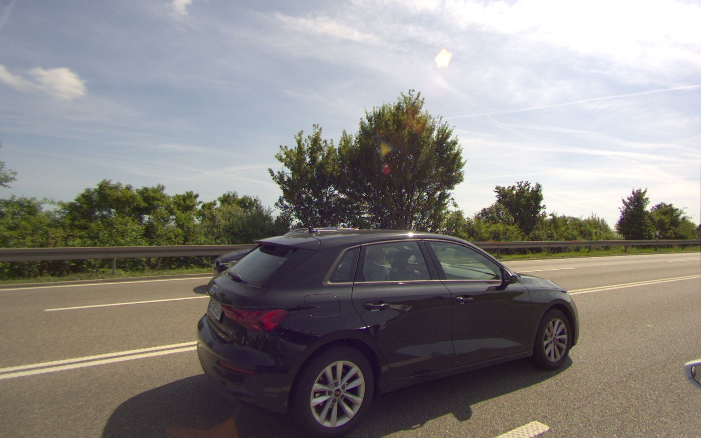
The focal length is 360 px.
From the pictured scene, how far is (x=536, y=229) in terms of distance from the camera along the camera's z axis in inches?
909

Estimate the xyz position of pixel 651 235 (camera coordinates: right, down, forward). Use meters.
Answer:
(21.22, 0.96, 25.54)

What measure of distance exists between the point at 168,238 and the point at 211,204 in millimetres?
2835

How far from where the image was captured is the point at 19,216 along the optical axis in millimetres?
11595

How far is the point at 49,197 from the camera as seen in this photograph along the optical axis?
12.7 meters

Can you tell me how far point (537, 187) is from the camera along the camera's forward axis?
2450 centimetres

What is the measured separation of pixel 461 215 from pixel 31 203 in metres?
19.5

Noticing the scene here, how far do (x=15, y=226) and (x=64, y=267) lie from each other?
2.01m

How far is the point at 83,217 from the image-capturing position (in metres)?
12.4

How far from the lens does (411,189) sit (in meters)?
19.3

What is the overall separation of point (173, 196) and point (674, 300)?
1558cm

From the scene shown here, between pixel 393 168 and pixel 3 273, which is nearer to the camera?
pixel 3 273

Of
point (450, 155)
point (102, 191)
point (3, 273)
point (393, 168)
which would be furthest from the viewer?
point (450, 155)

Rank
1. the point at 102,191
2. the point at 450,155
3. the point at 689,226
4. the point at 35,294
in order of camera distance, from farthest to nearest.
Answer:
the point at 689,226 → the point at 450,155 → the point at 102,191 → the point at 35,294

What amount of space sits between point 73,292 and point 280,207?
344 inches

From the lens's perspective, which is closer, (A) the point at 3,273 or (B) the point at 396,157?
(A) the point at 3,273

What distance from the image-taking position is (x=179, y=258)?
7.36 ft

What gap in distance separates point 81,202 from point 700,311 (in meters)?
17.0

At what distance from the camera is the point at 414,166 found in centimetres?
1833

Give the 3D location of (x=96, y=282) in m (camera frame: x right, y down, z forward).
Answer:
(-6.38, 1.45, 8.93)

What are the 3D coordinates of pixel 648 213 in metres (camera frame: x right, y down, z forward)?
(25.33, -0.65, 30.84)

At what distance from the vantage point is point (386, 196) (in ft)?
59.0

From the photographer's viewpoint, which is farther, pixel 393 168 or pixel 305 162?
pixel 393 168
